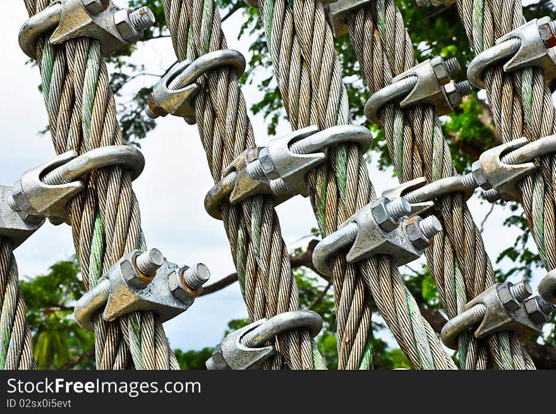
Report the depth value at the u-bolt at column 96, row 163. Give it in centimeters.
It's roughly 93.0 centimeters from the lens.
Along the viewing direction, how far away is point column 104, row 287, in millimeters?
About 895 millimeters.
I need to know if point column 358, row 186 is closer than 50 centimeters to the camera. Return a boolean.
False
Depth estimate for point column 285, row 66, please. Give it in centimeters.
99.2 centimeters.
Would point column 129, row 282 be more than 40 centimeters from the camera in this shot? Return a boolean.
True
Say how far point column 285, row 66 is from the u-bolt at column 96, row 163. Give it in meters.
It's about 0.160 meters.
